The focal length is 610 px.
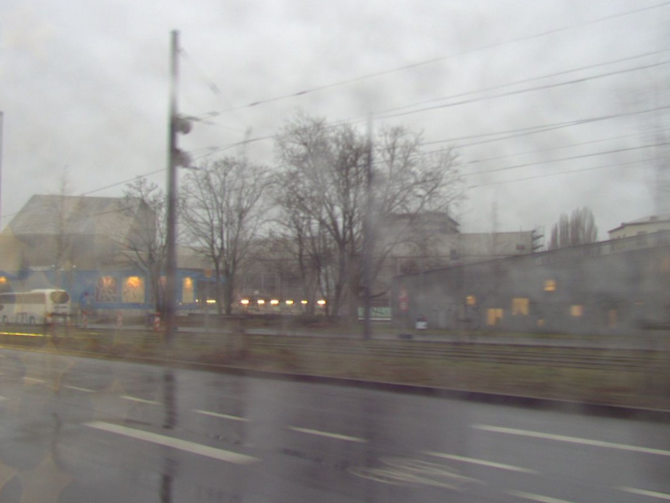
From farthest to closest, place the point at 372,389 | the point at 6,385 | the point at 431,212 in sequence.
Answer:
the point at 431,212, the point at 6,385, the point at 372,389

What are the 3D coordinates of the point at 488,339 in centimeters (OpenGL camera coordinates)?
(944, -526, -3725)

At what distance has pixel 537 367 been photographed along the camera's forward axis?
1524cm

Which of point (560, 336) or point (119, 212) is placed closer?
point (560, 336)

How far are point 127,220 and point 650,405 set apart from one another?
5791 centimetres

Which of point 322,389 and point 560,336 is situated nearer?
point 322,389

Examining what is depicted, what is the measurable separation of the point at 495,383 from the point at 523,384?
511 mm

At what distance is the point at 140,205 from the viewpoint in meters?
60.4

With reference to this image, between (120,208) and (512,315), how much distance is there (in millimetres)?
39655

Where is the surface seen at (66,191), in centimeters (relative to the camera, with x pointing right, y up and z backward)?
(-957, 207, -2228)

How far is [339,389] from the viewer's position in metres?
10.9

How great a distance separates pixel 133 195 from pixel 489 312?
36149 mm

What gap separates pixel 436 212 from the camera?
65.2m

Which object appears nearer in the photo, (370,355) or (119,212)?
(370,355)

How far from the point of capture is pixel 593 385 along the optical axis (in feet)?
35.9

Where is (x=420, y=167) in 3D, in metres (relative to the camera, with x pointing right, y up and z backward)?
(9.54, 8.97, -67.99)

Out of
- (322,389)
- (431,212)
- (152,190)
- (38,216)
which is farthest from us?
(431,212)

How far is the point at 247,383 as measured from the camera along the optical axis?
40.8 feet

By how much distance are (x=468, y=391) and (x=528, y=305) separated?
35.1m

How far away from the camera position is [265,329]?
5511 centimetres

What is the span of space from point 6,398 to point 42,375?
470 inches

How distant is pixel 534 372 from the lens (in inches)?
533

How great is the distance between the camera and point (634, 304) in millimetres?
38081
